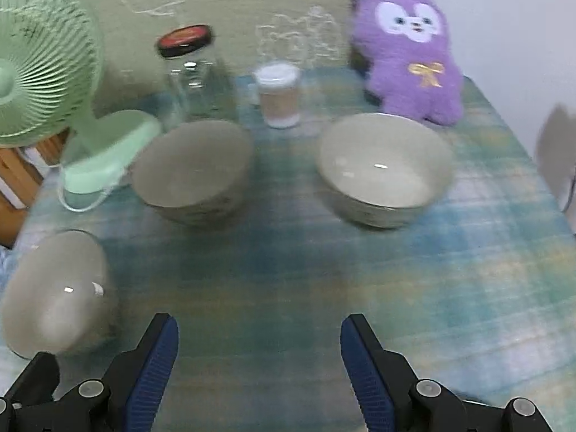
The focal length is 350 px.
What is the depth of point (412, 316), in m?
0.260
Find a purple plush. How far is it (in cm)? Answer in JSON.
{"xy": [414, 47], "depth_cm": 33.9}
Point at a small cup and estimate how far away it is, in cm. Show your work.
Pixel: (277, 95)
Endpoints: (257, 95), (300, 95)
Size in the image = 300 - 257 = 43 px
Actual size ≈ 5.2 cm
Distance = focal length × actual size / size in the image = 350 × 5.2 / 43 = 42.3 cm
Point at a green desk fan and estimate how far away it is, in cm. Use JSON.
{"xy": [10, 64], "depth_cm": 22.5}
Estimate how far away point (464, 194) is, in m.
0.321
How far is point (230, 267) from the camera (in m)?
0.318
